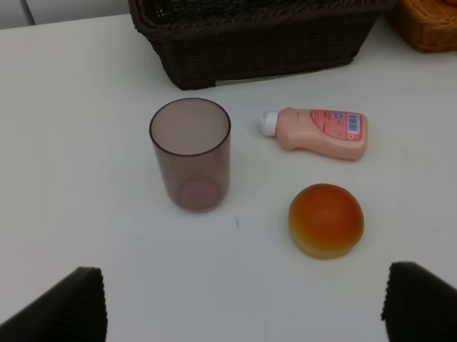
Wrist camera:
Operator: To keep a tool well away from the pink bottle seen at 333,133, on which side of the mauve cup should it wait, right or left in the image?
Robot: Left
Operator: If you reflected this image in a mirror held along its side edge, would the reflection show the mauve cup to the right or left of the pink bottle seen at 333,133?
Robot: Right
